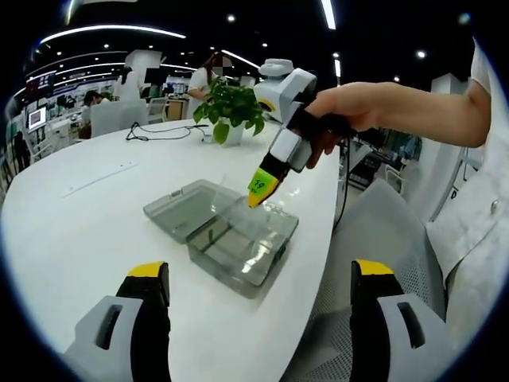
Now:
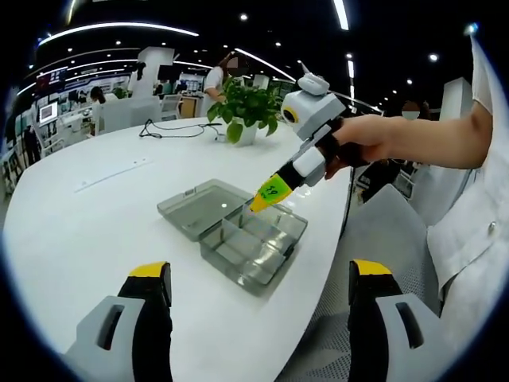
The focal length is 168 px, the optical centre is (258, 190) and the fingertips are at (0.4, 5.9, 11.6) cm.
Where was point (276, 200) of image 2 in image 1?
[264, 193]
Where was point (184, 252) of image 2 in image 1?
[172, 255]
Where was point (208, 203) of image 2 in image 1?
[196, 204]
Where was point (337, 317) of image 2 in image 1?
[335, 315]
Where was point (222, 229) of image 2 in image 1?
[210, 230]
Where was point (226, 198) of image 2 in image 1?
[213, 198]
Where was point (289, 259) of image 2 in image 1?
[282, 259]
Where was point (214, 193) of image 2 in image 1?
[201, 194]
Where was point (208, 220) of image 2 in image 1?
[196, 222]
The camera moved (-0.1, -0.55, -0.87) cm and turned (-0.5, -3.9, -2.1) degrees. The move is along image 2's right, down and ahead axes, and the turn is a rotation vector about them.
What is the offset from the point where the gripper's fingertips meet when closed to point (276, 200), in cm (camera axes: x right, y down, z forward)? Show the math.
Match in image 1: (264, 193)
Lens distortion: small
With the camera's turn undone = (264, 193) rotated by (0.5, 3.9, 2.1) degrees = (275, 192)
Shift in y = 192 - 200 = -8 px, too small to triangulate
Depth ≈ 19.2 cm
Right of the camera = (x - centre x) × depth / focal length = (276 - 258) × 19.2 / 168 = 2.1 cm
Down from the camera = (y - centre y) × depth / focal length = (200 - 190) × 19.2 / 168 = 1.1 cm
From the fingertips = (right, down, depth) - fingertips = (2.1, 1.1, 19.2) - (0.4, 5.9, 11.6) = (1.7, -4.8, 7.6) cm
Between the fingers? no
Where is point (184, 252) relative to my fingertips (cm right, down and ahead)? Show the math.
Match in image 1: (172, 255)
Lens distortion: too large to triangulate
Depth ≈ 23.6 cm
Right of the camera ≈ -11.8 cm
Down from the camera ≈ 10.0 cm
From the fingertips = (right, down, depth) - fingertips = (-11.8, 10.0, 23.6) - (0.4, 5.9, 11.6) = (-12.2, 4.1, 12.0) cm
Between the fingers? no
